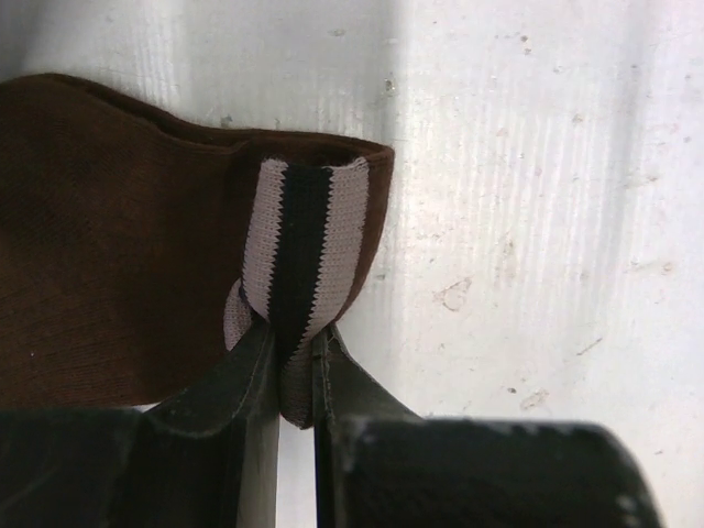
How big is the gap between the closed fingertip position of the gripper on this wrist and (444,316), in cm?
5.5

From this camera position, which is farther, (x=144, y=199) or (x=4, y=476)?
(x=144, y=199)

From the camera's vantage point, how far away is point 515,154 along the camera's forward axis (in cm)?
16.2

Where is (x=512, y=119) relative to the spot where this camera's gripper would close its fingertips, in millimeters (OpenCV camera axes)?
(68, -66, 10)

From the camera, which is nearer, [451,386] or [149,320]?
[149,320]

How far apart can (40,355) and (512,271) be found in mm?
158

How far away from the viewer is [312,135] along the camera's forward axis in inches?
5.58

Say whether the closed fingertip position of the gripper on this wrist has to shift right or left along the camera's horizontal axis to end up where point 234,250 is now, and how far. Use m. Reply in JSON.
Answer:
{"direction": "left", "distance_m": 0.019}

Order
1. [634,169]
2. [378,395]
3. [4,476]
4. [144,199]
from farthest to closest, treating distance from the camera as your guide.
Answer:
[634,169]
[144,199]
[378,395]
[4,476]

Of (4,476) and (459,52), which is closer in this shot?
(4,476)

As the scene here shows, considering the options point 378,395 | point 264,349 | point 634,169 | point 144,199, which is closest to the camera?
point 378,395

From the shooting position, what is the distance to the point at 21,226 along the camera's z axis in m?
0.13

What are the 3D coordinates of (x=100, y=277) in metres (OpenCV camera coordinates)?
(-0.075, 0.004, 0.136)

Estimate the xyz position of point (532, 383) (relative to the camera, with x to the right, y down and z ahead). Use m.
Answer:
(0.070, 0.046, 0.189)

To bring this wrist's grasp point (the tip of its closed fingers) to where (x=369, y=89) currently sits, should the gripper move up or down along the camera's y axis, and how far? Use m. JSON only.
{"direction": "up", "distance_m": 0.071}

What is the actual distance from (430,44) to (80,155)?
0.11m

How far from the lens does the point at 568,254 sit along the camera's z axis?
0.583 feet

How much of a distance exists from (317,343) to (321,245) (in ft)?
0.08

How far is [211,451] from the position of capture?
44 mm

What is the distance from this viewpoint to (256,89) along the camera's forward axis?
0.448 ft

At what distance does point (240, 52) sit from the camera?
0.435ft

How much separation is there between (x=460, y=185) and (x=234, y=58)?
0.264 ft

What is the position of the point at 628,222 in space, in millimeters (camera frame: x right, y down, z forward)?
(100, -15, 181)

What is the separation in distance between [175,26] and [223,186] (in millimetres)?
45

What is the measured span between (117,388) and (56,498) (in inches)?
5.14

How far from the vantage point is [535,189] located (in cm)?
16.8

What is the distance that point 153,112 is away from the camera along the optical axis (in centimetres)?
12.9
